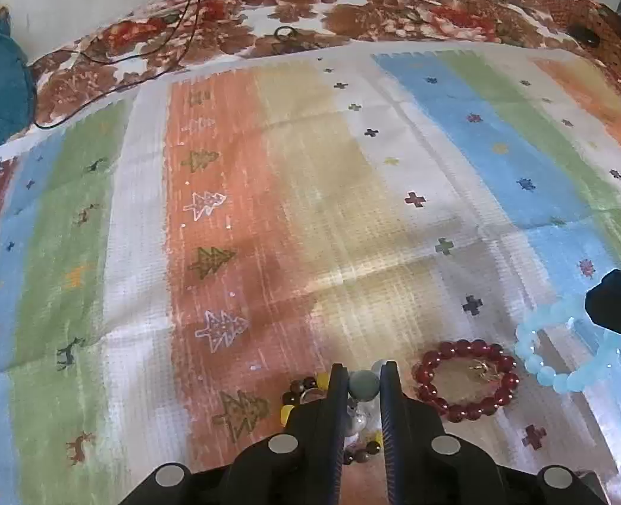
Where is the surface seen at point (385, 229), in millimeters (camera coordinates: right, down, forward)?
(65, -21, 313)

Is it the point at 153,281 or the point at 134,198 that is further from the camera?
the point at 134,198

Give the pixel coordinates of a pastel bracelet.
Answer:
(361, 389)

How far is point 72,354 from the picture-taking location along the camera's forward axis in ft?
0.842

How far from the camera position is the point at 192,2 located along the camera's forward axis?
2.119ft

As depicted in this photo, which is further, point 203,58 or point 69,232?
point 203,58

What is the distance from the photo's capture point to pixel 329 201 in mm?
337

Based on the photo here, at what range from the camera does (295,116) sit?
424 millimetres

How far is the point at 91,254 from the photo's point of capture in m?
0.318

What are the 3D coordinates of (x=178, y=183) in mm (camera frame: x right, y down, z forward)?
(-140, -74, 365)

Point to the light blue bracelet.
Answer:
[553, 353]

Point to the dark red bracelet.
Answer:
[467, 383]

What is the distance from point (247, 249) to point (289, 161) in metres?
0.116

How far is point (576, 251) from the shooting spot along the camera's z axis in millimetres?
291

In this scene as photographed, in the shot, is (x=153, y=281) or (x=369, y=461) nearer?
(x=369, y=461)

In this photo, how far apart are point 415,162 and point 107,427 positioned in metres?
0.372

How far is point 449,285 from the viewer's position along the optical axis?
0.276 meters

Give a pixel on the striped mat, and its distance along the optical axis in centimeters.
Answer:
(297, 193), 34.8 centimeters

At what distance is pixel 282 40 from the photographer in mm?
573

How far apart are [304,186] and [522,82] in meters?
0.451

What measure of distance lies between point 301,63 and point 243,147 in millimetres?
222
